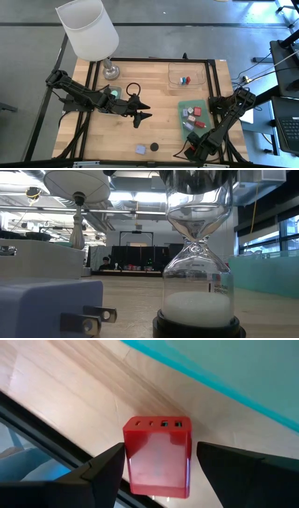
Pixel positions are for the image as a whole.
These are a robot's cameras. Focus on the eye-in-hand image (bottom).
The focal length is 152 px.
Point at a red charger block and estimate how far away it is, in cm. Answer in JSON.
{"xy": [158, 454], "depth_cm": 9.9}
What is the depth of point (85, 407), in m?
0.124
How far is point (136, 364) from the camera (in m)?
0.104
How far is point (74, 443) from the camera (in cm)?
14.2
